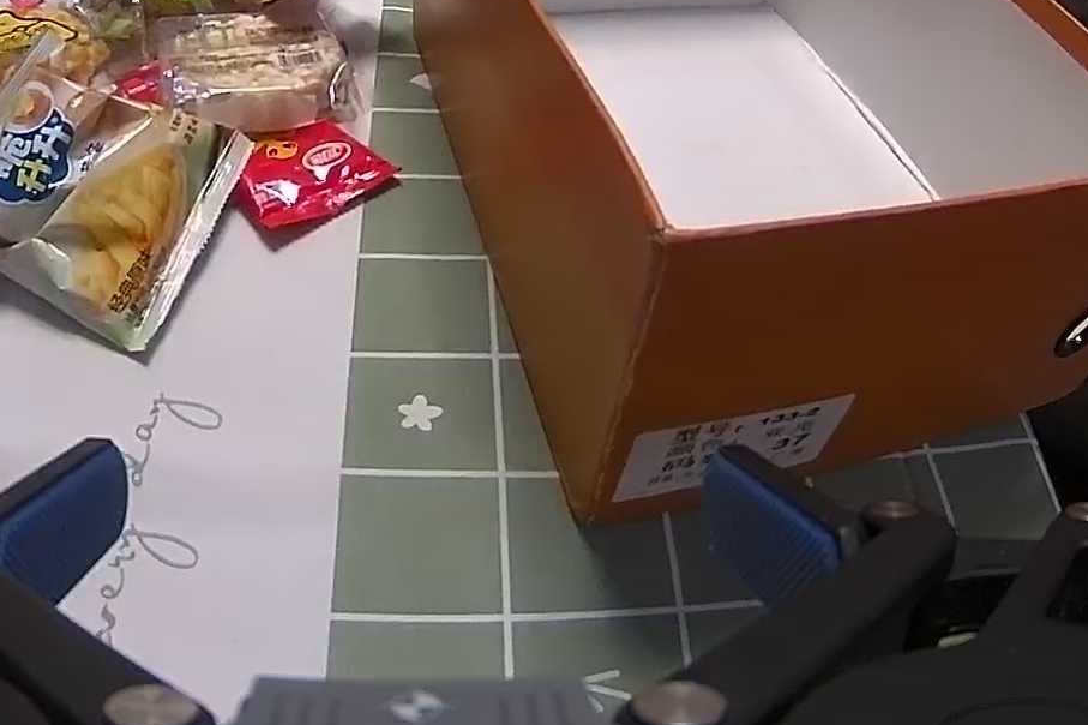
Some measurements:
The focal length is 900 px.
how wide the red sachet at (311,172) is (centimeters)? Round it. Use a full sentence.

The real-world width of the red sachet at (311,172) is close to 6 cm.

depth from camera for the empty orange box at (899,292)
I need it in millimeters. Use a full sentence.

The camera sees the empty orange box at (899,292) at a depth of 203 mm.

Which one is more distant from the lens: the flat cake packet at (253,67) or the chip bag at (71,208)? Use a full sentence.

Measured from the camera, the farther of the flat cake packet at (253,67) and the chip bag at (71,208) is the flat cake packet.

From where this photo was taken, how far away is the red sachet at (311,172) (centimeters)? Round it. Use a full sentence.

The red sachet at (311,172) is at a depth of 36 cm.

